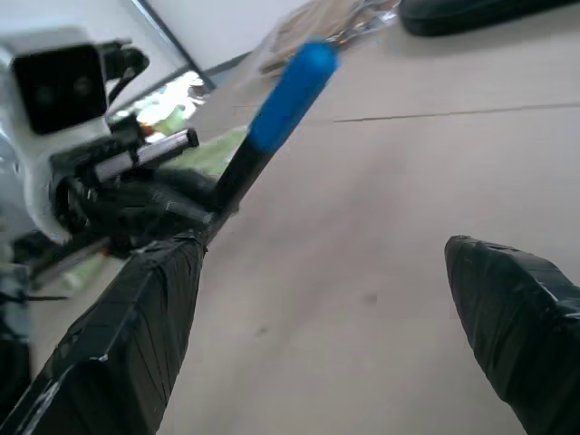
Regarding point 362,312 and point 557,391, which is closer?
point 557,391

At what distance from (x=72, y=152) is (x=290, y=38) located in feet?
1.60

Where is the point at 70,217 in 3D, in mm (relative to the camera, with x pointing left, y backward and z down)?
(110, -181, 0)

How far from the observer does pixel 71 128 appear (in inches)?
6.98

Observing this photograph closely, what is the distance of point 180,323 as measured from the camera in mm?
81

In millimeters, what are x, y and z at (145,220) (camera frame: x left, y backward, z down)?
(65, -165, 1)

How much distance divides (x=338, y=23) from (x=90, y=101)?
1.253 feet

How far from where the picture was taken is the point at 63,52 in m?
0.16

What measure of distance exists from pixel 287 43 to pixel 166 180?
0.47 meters

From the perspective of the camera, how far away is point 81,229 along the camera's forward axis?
0.18m

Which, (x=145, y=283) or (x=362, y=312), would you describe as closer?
(x=145, y=283)

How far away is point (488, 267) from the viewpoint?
7.8 cm

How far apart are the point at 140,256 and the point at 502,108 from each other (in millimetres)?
246

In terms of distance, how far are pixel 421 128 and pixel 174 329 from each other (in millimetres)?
245

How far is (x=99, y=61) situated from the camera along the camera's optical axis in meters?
0.17

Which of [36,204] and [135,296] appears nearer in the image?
[135,296]

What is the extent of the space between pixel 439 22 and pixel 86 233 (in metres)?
0.34

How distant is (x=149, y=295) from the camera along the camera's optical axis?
0.217ft

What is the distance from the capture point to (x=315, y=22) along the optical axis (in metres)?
0.53

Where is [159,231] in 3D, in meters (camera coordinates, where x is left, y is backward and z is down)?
(0.059, -0.164, 0.006)

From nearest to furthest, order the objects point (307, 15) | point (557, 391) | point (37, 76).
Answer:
point (557, 391) < point (37, 76) < point (307, 15)

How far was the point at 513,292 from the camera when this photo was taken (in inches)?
2.72

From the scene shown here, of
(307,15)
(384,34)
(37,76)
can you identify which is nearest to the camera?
(37,76)
